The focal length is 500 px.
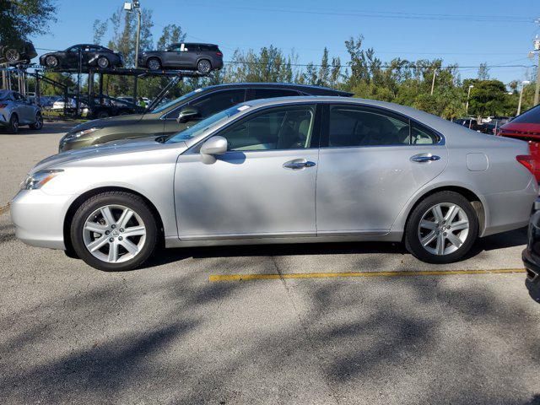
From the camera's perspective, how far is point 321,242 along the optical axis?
507 centimetres

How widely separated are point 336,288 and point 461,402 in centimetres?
166

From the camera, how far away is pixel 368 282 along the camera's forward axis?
4.47m

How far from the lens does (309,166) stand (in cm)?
460

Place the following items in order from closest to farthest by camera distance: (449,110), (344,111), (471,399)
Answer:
(471,399)
(344,111)
(449,110)

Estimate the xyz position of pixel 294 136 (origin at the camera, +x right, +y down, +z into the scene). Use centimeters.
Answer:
(23, -64, 477)

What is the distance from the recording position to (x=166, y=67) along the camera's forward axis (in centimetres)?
2548

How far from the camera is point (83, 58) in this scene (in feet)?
85.6

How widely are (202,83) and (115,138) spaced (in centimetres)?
3206

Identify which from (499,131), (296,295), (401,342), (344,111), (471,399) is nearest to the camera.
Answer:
(471,399)

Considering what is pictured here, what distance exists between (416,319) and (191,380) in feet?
5.84

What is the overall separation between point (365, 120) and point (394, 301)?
1.82 meters

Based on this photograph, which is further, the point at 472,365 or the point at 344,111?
the point at 344,111

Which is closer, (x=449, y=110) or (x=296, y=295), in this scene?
(x=296, y=295)

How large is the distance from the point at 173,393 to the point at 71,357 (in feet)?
2.67

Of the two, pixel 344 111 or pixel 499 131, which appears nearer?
pixel 344 111

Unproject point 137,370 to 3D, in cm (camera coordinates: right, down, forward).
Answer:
(-80, 102, 301)

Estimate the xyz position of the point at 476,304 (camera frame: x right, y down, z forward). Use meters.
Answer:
(1.68, 0.83, 4.05)

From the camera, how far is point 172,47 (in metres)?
25.7

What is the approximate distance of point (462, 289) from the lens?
4344 mm

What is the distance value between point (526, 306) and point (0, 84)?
50.6 meters

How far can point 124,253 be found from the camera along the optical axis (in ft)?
15.3

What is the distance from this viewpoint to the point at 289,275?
460cm
